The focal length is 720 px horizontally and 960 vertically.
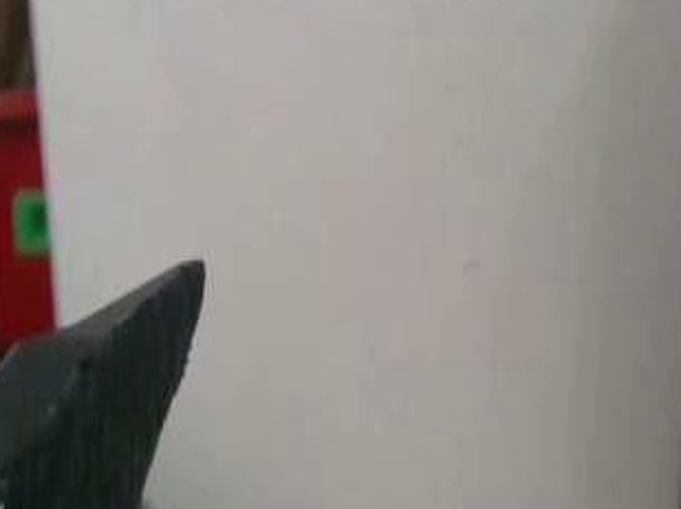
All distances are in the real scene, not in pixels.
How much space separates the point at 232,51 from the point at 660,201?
0.846ft

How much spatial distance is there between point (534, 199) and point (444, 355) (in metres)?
0.089

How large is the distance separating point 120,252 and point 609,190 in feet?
0.990

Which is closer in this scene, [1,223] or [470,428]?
[470,428]

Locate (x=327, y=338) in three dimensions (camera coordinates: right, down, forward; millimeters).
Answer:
(-7, 39, 444)

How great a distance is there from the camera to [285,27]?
0.428m

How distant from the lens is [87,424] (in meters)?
0.096

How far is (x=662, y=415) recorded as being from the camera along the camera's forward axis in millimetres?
399

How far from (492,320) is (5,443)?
35.6 cm

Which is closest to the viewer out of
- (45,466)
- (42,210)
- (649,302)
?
(45,466)

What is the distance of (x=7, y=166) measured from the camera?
65.7 cm

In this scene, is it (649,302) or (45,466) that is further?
(649,302)

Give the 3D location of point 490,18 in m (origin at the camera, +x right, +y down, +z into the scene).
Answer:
(0.086, -0.100, 0.400)

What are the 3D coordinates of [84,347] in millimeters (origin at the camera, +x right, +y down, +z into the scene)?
(-34, 10, 102)

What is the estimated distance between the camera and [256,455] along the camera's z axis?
0.464 meters

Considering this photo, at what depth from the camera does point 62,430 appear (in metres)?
0.091

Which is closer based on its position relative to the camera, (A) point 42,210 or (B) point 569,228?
(B) point 569,228

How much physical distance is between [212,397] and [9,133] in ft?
1.026

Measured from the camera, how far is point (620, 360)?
0.402 meters

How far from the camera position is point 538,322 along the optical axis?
16.21 inches

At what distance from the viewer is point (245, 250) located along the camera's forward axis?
45.0 cm

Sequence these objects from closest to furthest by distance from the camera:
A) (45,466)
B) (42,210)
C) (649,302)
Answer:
(45,466)
(649,302)
(42,210)

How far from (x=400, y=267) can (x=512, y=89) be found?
0.335 ft
